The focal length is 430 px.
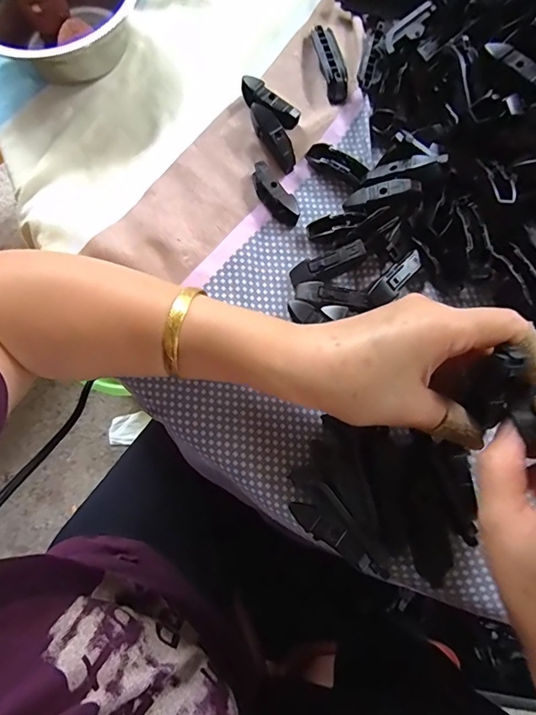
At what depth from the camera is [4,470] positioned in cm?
104.2

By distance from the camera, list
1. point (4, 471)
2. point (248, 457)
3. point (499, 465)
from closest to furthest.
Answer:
point (499, 465) < point (248, 457) < point (4, 471)

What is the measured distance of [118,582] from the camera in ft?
1.198

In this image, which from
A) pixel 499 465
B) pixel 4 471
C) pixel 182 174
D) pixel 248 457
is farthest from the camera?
pixel 4 471

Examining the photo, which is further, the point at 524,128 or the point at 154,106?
the point at 154,106

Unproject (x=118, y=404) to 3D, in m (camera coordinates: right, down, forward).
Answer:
(-0.381, 0.120, 1.100)

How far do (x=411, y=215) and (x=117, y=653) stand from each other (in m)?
0.334

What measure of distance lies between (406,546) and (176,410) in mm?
161

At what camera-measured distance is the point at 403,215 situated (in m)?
0.297

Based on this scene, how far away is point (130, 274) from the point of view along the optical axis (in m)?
0.247

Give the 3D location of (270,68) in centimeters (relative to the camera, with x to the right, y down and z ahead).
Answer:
(0.2, -23.3, 34.8)

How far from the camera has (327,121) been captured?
13.32 inches

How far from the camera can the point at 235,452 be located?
268mm

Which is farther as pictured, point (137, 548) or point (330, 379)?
point (137, 548)

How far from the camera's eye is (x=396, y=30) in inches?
12.75

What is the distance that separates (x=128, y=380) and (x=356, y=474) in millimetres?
157

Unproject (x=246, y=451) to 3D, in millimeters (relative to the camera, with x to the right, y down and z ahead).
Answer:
(-13, 58, 268)

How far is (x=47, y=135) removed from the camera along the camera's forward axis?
34.5 centimetres

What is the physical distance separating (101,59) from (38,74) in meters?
0.066

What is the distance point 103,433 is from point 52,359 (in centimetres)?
89.6

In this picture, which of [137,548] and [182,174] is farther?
[137,548]

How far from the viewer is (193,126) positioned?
337 mm

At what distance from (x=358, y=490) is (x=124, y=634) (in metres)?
0.173
